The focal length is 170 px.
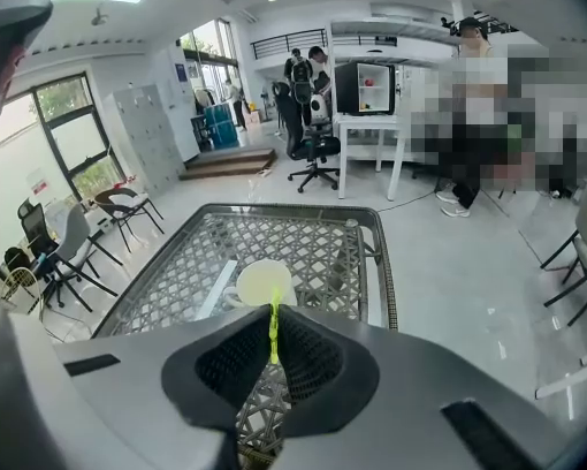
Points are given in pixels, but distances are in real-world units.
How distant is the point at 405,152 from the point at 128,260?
354.6 cm

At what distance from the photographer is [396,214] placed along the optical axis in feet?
4.70

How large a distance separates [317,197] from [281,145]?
1880 millimetres

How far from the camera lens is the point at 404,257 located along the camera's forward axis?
1.12 metres

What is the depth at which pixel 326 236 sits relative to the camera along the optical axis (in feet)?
1.49

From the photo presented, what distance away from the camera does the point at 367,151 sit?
2.10 meters

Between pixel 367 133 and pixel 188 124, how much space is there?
333.8cm

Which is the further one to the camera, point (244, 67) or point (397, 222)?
point (244, 67)

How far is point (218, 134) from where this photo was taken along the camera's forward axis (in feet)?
10.39

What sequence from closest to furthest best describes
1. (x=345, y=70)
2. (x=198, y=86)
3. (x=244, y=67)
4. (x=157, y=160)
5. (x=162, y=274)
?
(x=162, y=274), (x=345, y=70), (x=157, y=160), (x=198, y=86), (x=244, y=67)

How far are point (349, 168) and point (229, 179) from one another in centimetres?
168.1

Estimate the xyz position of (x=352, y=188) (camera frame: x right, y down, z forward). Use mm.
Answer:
(645, -496, 1799)

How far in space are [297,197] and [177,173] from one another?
2404mm

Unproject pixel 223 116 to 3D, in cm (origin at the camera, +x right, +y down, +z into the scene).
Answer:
(-141.0, -243.3, 295.1)

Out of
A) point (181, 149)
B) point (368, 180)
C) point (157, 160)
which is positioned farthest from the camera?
point (181, 149)

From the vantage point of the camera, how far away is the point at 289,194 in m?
1.84

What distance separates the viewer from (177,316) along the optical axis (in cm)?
31.3

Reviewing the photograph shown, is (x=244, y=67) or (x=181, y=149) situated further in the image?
(x=244, y=67)

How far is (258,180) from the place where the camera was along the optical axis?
2.19m

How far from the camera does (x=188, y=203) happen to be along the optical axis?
6.505ft

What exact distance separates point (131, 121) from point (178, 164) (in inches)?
43.85

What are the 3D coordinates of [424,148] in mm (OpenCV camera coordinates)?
(1573, -995, 1673)

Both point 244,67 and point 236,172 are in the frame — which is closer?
point 236,172
